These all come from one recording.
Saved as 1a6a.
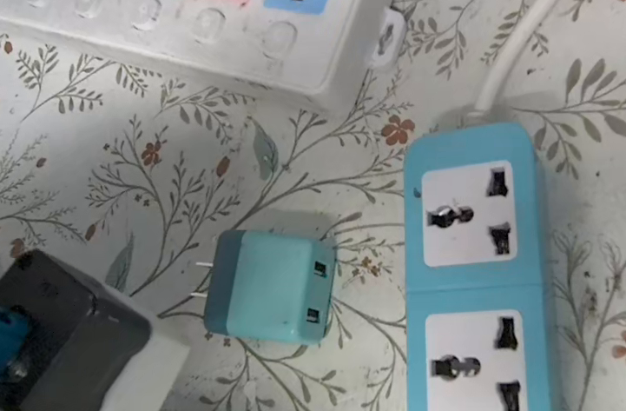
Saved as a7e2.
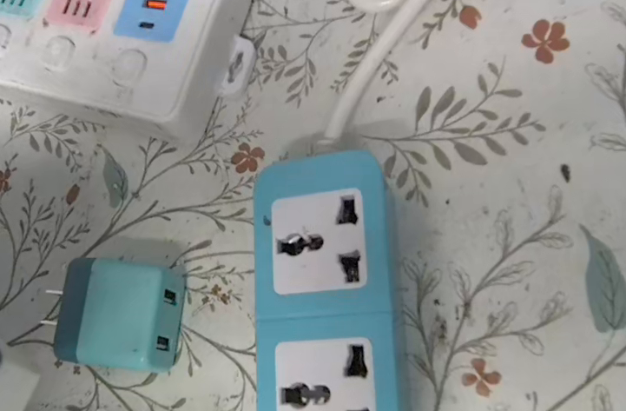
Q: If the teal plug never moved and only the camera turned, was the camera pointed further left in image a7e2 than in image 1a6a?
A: no
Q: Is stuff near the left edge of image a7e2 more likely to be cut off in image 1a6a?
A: no
